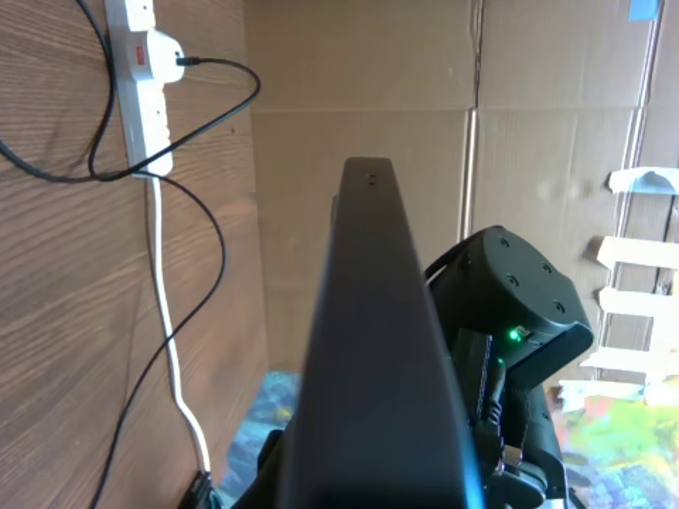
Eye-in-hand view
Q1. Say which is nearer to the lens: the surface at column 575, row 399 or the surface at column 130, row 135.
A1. The surface at column 130, row 135.

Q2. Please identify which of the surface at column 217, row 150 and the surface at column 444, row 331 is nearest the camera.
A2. The surface at column 444, row 331.

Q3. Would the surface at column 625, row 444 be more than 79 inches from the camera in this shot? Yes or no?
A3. No.

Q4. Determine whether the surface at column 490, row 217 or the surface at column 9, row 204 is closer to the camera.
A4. The surface at column 9, row 204.

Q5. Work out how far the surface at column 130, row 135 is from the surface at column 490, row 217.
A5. 28 inches.

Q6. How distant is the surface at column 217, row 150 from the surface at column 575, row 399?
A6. 37 inches.

